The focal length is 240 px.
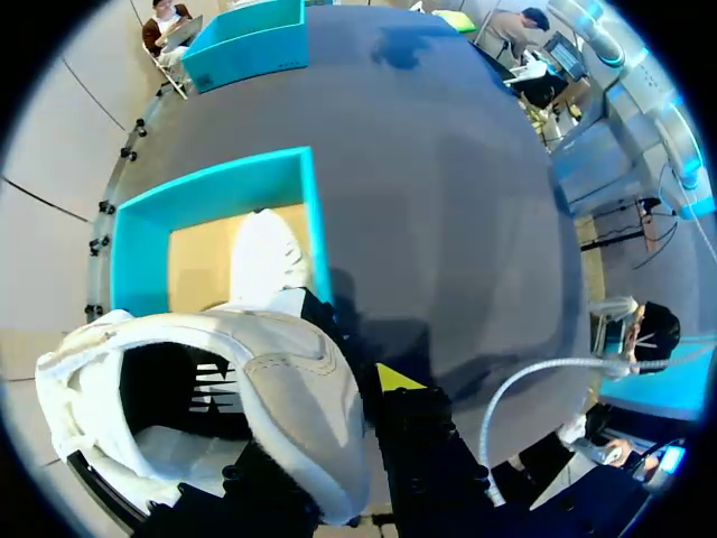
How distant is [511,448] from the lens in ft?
1.10

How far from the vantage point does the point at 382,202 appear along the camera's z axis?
1.237 ft

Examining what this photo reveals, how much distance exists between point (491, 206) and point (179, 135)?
70.5cm

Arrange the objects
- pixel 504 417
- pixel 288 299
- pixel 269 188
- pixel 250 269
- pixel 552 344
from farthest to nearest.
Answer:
pixel 552 344
pixel 504 417
pixel 269 188
pixel 250 269
pixel 288 299

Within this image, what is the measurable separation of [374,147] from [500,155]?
0.30 metres

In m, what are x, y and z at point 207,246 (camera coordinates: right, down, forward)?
(-0.248, -0.048, 0.338)

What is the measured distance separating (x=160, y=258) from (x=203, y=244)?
0.09 metres

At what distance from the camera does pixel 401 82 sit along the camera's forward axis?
1.400ft

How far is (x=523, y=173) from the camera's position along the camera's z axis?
1.384ft

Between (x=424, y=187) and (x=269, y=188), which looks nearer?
(x=269, y=188)

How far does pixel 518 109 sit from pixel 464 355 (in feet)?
2.38

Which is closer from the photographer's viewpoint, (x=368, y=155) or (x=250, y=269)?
(x=250, y=269)

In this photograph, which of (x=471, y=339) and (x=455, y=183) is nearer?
(x=471, y=339)

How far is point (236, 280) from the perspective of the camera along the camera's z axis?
0.876 feet

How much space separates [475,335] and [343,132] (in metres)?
0.44

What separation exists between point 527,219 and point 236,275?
1.791 feet

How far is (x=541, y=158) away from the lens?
44.0cm

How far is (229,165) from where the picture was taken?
220mm

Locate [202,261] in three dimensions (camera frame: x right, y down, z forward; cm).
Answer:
(-25.6, -2.2, 33.3)

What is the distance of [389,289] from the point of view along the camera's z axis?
1.180 feet

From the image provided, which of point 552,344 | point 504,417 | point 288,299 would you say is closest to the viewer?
point 288,299

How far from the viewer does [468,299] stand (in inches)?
14.51

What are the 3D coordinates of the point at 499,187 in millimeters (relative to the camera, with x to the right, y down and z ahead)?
(297, -181, 406)
